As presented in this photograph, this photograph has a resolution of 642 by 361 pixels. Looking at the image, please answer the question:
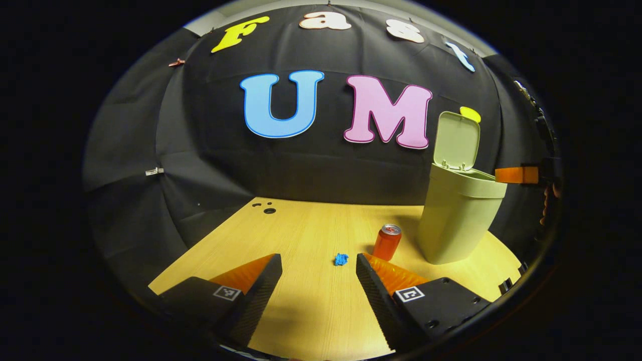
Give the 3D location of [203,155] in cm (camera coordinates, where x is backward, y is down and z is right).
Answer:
(-60.1, -16.3, -54.7)

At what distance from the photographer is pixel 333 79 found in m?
0.48

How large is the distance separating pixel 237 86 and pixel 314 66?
329 millimetres

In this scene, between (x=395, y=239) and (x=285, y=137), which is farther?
(x=285, y=137)

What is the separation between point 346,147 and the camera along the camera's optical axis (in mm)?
597

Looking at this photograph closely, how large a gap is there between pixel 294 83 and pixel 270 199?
1.980 feet

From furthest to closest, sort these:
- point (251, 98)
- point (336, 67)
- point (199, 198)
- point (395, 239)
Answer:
point (199, 198) → point (251, 98) → point (336, 67) → point (395, 239)

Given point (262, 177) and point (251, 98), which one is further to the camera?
point (262, 177)

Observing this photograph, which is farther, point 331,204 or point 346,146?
point 331,204

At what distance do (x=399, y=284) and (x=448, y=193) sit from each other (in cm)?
33.2

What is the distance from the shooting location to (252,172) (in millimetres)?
670

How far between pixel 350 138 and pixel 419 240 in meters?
0.48

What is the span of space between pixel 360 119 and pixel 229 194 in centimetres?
68.5

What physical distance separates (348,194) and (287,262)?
42.7cm

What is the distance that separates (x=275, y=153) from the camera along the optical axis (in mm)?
625

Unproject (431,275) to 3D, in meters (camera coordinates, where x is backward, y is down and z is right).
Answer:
(-0.284, 0.268, 0.295)

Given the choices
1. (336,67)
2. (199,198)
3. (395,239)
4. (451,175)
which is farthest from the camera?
(199,198)

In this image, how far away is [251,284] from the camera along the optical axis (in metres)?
0.09

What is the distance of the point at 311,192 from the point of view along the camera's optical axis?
70.8 cm

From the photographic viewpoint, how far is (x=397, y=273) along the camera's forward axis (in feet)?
0.32

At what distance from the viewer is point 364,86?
18.92 inches

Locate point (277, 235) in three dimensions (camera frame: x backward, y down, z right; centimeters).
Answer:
(-48.5, 18.2, -13.7)

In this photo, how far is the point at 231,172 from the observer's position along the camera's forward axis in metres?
0.66
